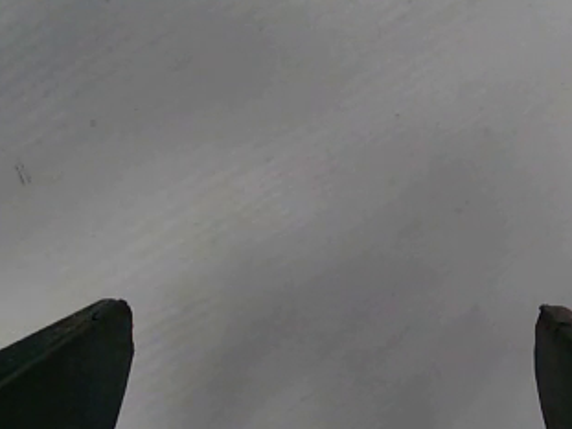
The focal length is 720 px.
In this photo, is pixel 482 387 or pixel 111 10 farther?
pixel 482 387

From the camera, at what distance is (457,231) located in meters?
0.234

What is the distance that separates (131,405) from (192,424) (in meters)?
0.020

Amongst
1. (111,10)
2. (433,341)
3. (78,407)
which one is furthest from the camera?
(433,341)

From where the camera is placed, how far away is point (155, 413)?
0.776 ft

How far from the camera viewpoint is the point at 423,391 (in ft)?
0.791

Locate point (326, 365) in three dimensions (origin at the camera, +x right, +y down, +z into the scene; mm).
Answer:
(14, 50, 238)

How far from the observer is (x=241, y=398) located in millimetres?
238

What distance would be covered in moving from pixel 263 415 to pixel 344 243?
0.207ft

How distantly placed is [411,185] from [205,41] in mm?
78

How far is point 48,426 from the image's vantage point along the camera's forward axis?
0.115 metres

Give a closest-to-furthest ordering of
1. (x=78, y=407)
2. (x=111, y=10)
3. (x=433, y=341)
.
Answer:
(x=78, y=407), (x=111, y=10), (x=433, y=341)

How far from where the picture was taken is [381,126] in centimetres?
22.8

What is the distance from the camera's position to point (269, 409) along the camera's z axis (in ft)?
0.784

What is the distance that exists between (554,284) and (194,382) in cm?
12.5

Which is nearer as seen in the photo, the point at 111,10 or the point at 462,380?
the point at 111,10

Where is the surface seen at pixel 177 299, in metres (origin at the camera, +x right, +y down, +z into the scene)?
(-0.034, 0.027, 0.232)

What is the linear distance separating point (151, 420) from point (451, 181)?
0.408 feet

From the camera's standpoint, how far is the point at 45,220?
226 mm

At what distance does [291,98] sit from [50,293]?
0.313 feet

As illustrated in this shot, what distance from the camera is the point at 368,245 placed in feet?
0.764

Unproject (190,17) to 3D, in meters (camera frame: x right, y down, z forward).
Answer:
(-0.028, -0.058, 0.220)
